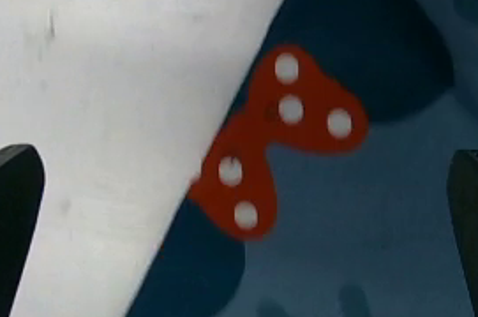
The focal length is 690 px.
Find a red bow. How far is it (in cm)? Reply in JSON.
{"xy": [298, 108], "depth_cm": 26.5}
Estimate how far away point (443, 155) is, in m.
0.27
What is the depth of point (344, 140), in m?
0.27
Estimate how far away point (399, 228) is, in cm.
27.2
